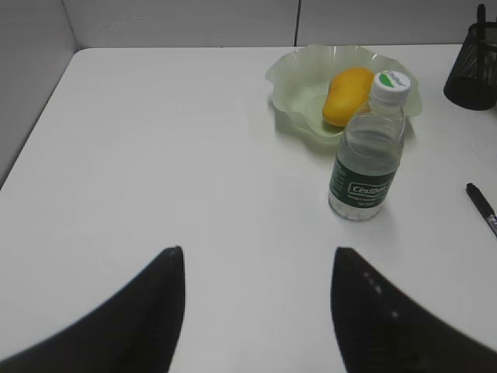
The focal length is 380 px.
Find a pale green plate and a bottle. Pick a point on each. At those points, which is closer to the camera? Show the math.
Pale green plate: pixel (300, 77), depth ≈ 59.3 cm
Bottle: pixel (371, 141), depth ≈ 35.5 cm
Compare the depths: 35.5 < 59.3
Closer to the camera: bottle
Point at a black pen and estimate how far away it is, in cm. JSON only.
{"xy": [474, 192], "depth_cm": 45.6}
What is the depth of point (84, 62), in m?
0.657
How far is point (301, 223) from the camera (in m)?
0.430
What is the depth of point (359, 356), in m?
0.094
